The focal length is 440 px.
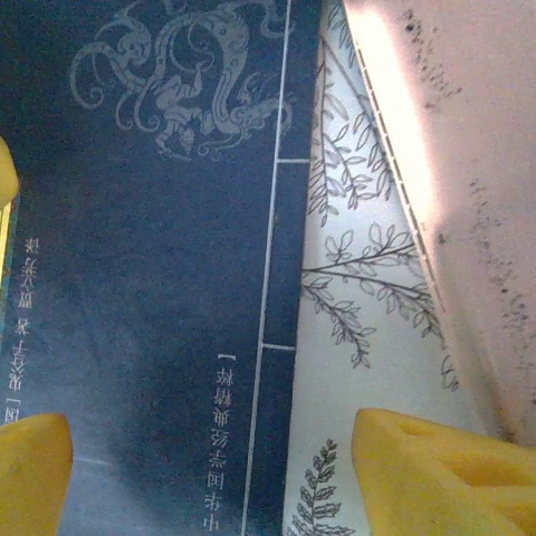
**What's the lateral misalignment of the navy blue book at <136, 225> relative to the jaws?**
21 millimeters to the left or so.

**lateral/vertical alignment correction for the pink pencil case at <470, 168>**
Adjust 64 millimeters to the right and 49 millimeters up.

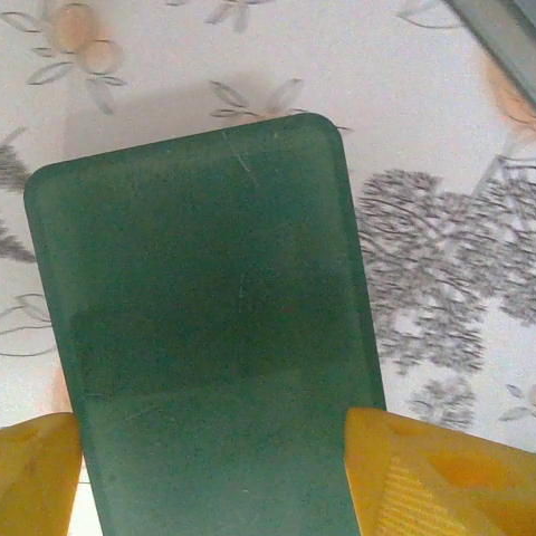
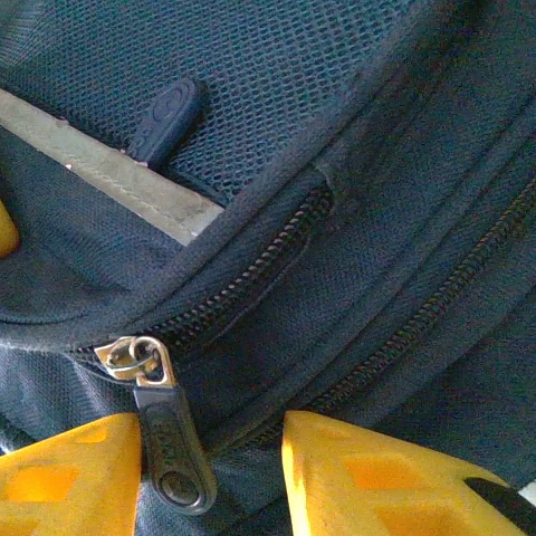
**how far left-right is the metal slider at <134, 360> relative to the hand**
Estimate: 14 millimeters to the left.

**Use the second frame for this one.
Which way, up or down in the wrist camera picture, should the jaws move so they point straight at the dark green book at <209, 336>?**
It's up.

